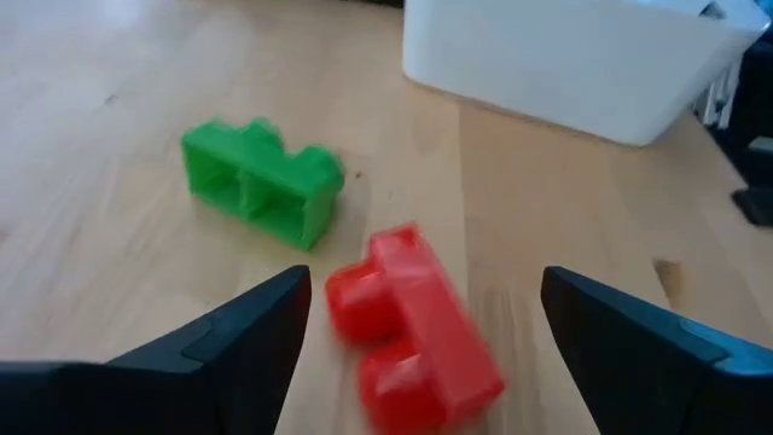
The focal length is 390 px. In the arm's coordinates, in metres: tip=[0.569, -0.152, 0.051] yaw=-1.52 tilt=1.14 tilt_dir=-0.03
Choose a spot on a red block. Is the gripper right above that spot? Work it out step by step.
Red block: pixel (411, 338)
Going straight down, the gripper lands at: (415, 316)
Gap right in the image ~ 0.000 m
Gap up in the image ~ -0.006 m
Image right, in the arm's axes = (cos(yaw), sin(yaw)) = (cos(-1.52), sin(-1.52)) = (0.051, -0.999)
Image up, in the arm's axes = (-sin(yaw), cos(yaw)) = (0.999, 0.051)
Move = gap right * image right + gap up * image up = 0.000 * (0.051, -0.999) + (-0.006) * (0.999, 0.051) = (-0.006, 0.000) m
Target = tip + move = (0.569, -0.152) + (-0.006, 0.000) = (0.563, -0.152) m
Distance to move = sqrt((-0.006)**2 + 0.000**2) = 0.006 m
Lined up (within 0.02 m)? 0.006 < 0.02, so yes
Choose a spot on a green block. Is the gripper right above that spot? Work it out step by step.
Green block: pixel (259, 181)
Going straight down, the gripper lands at: (415, 316)
Gap right in the image ~ -0.060 m
Gap up in the image ~ 0.060 m
Image right, in the arm's axes = (cos(yaw), sin(yaw)) = (cos(-1.52), sin(-1.52)) = (0.051, -0.999)
Image up, in the arm's axes = (-sin(yaw), cos(yaw)) = (0.999, 0.051)
Move = gap right * image right + gap up * image up = -0.060 * (0.051, -0.999) + 0.060 * (0.999, 0.051) = (0.057, 0.063) m
Target = tip + move = (0.569, -0.152) + (0.057, 0.063) = (0.626, -0.089) m
Distance to move = sqrt(0.057**2 + 0.063**2) = 0.085 m
Lined up (within 0.02 m)? 0.085 >= 0.02, so no
